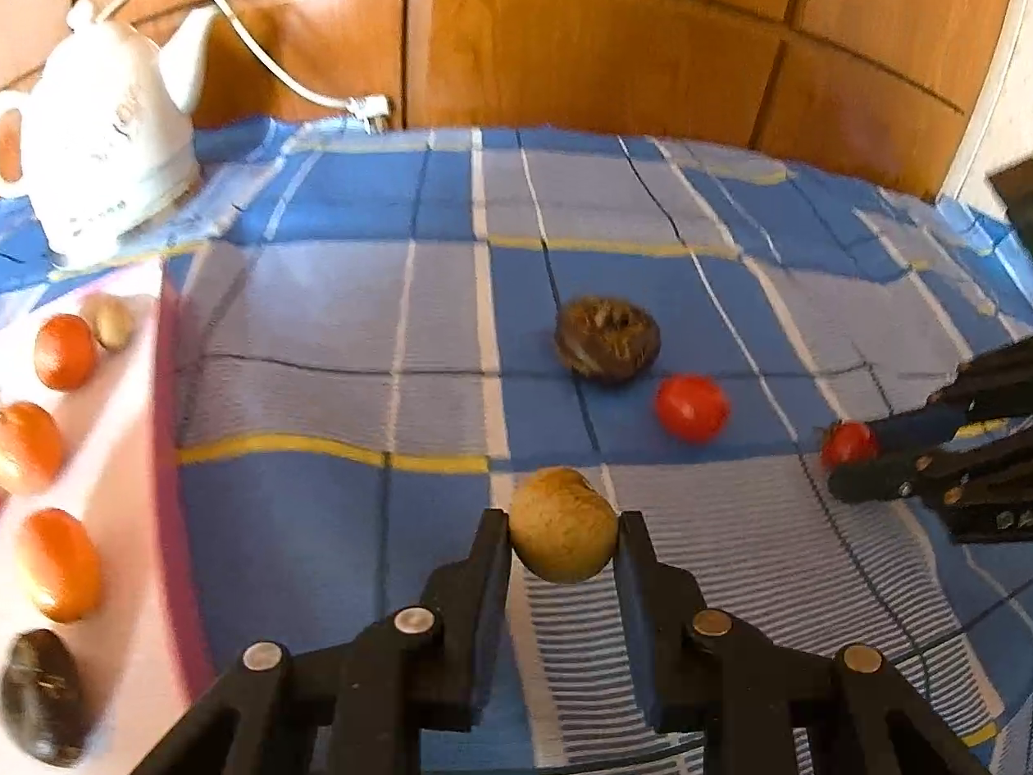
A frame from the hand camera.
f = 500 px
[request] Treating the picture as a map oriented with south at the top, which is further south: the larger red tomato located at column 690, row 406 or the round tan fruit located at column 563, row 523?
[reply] the larger red tomato
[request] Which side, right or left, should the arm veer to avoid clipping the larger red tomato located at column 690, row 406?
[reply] left
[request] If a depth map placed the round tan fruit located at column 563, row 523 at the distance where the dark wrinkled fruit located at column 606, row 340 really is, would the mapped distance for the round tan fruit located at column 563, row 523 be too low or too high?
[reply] too high
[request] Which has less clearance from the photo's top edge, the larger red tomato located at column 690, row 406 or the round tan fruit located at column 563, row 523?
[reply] the larger red tomato
